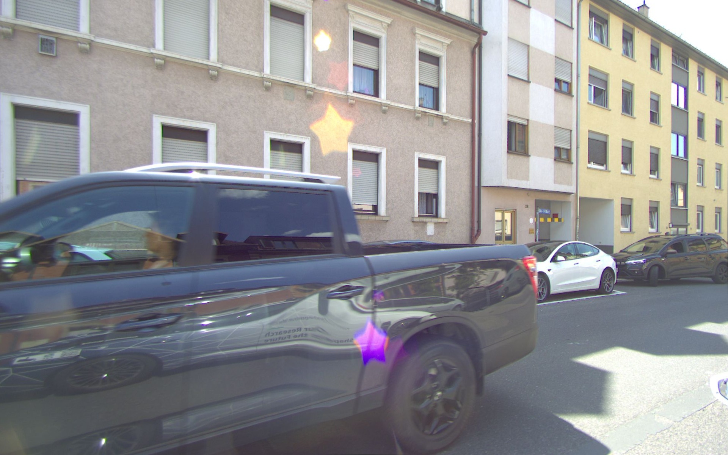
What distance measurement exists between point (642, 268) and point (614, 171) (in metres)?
7.78

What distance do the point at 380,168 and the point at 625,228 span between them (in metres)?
14.8

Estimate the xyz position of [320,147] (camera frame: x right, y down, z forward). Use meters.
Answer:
(-1.25, -2.16, 10.16)

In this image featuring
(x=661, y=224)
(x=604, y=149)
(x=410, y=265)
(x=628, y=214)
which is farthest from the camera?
(x=661, y=224)

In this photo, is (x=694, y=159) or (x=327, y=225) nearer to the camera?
(x=327, y=225)

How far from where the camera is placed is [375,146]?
11071 mm

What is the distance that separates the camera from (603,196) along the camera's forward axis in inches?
696

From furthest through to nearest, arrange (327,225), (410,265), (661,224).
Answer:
(661,224) → (327,225) → (410,265)

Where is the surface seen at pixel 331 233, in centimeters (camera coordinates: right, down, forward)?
(-36, 4, 384)

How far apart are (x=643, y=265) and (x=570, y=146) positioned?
5.54m

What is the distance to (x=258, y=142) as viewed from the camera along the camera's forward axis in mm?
9296

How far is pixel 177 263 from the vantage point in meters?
3.30

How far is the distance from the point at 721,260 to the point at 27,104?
1988 centimetres

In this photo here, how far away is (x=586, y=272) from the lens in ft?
32.2

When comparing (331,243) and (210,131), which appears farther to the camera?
(210,131)

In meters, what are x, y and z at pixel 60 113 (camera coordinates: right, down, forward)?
(-6.13, -2.23, 7.46)

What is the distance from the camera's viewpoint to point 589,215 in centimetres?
1870

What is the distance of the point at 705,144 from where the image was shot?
78.4 feet

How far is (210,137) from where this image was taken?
876 centimetres

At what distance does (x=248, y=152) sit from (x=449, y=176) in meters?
6.65

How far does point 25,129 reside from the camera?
718 cm

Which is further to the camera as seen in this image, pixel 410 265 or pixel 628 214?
pixel 628 214

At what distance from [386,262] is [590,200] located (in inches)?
772
